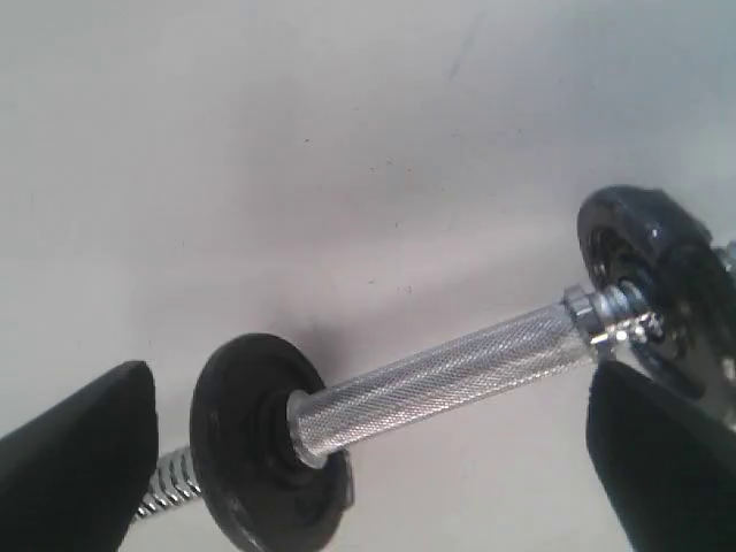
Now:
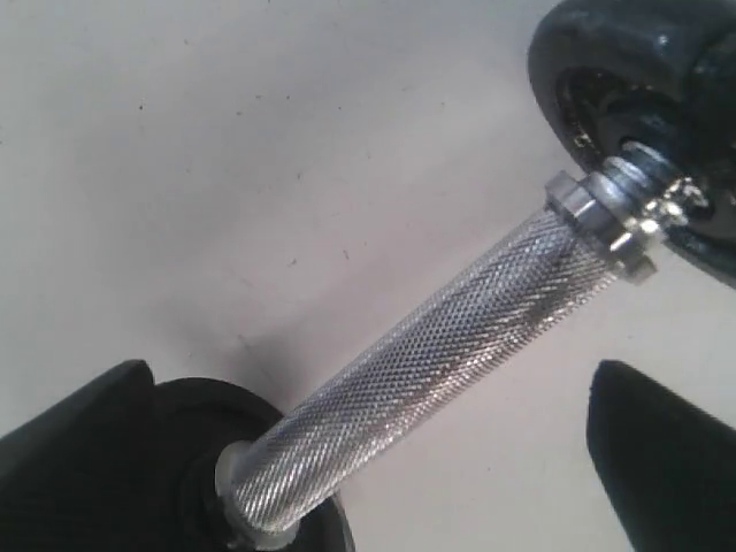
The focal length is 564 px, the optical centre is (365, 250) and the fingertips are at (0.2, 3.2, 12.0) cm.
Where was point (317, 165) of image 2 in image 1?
[411, 222]
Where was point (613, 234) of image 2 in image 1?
[597, 332]
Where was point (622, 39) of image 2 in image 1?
[635, 222]
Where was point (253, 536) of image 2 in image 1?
[301, 453]
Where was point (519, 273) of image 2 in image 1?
[531, 337]
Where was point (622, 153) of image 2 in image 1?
[619, 285]
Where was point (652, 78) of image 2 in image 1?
[643, 251]
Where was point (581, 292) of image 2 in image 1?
[565, 362]
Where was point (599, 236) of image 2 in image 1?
[588, 331]
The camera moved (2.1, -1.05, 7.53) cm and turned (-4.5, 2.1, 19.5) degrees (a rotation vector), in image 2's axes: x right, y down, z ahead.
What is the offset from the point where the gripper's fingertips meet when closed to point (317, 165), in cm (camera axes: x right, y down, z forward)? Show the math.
In image 1: (411, 222)
Lens distortion: small
Corrected for the turn = (411, 222) rotated by (4.5, -2.1, -19.5) degrees = (371, 168)
Shift in x = 371 − 317 = 54 px
Pixels from centre = 371 − 365 = 6 px
Depth = (focal length × move right − pixels from centre × move ahead) ÷ shift = (564 × 2.1 − 6 × 7.53) ÷ 54 = (1184.4 − 45.18) ÷ 54 = 1139.22 ÷ 54 = 21.1 cm
Right of the camera = (x − centre x) × depth ÷ focal length = (317 − 365) × 21.1 ÷ 564 = -1.8 cm
Down from the camera = (y − centre y) × depth ÷ focal length = (165 − 250) × 21.1 ÷ 564 = -3.2 cm
From the fingertips = (right, down, depth) − fingertips = (-1.8, -3.2, 21.1) − (0.2, 3.2, 12.0) = (-2.0, -6.4, 9.1) cm
Between the fingers? no
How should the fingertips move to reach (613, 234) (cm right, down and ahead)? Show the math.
In image 1: (597, 332)
Lens distortion: small
Corrected for the turn = (597, 332) rotated by (4.5, -2.1, -19.5) degrees = (579, 210)
Shift in x = 579 − 613 = -34 px
Pixels from centre = 579 − 365 = 214 px
Depth = (focal length × move right − pixels from centre × move ahead) ÷ shift = (564 × 2.1 − 214 × 7.53) ÷ (-34) = (1184.4 − 1611.42) ÷ (-34) = -427.02 ÷ (-34) = 12.6 cm
Right of the camera = (x − centre x) × depth ÷ focal length = (613 − 365) × 12.6 ÷ 564 = 5.5 cm
Down from the camera = (y − centre y) × depth ÷ focal length = (234 − 250) × 12.6 ÷ 564 = -0.4 cm
From the fingertips = (right, down, depth) − fingertips = (5.5, -0.4, 12.6) − (0.2, 3.2, 12.0) = (5.3, -3.6, 0.6) cm
Between the fingers? no
